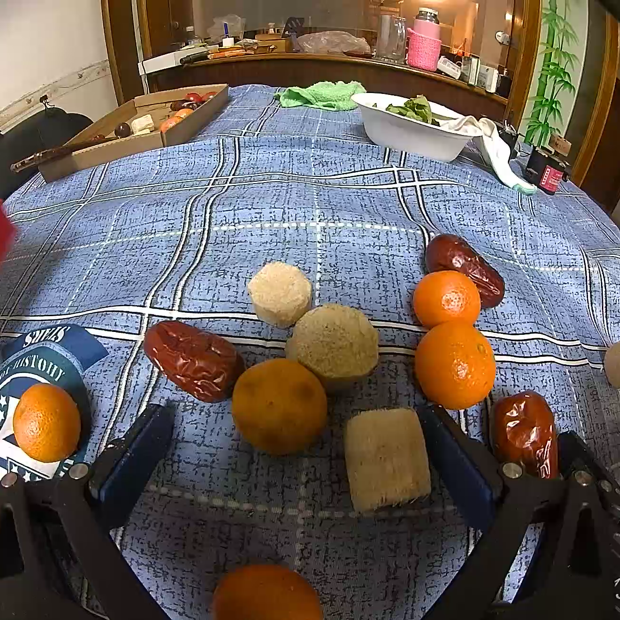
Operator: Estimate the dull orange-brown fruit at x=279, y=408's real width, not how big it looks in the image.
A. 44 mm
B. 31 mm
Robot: B
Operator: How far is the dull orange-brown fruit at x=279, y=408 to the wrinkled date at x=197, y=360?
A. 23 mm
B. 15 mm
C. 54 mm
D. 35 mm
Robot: D
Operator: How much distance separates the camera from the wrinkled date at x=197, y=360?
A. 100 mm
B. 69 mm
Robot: A
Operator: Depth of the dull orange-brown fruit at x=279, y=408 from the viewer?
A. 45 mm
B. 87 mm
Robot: B
